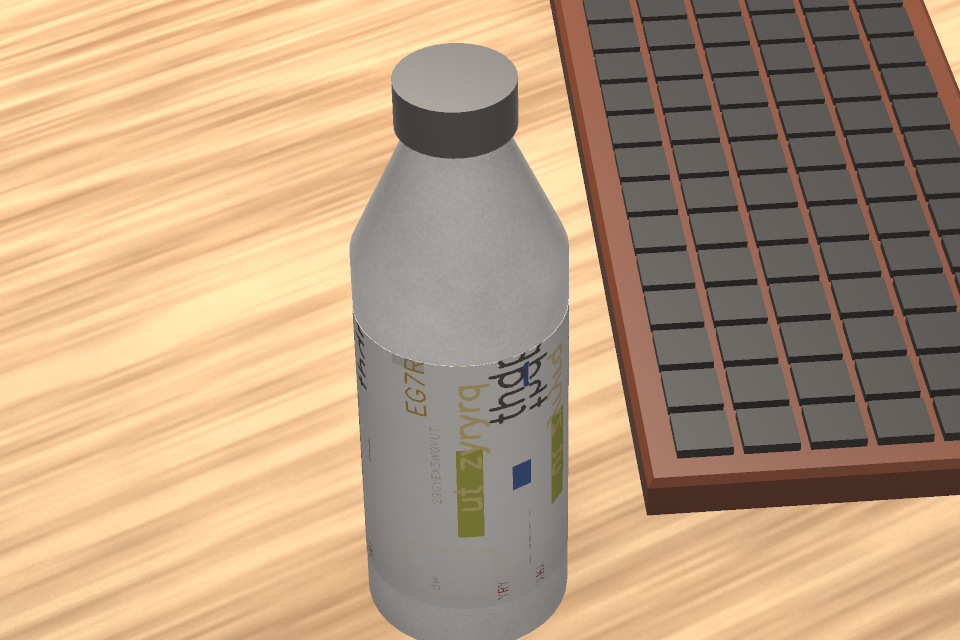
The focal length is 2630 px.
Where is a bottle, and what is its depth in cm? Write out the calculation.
Position in the image: (462, 360)
Opposite edges: (354, 341), (568, 341)
Apparent size = 568 - 354 = 214 px
Actual size ≈ 5.3 cm
Distance = focal length × actual size / apparent size = 2630 × 5.3 / 214 = 65.1 cm
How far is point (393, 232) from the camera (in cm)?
63.1
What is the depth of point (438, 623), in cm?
69.6
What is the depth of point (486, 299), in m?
0.63
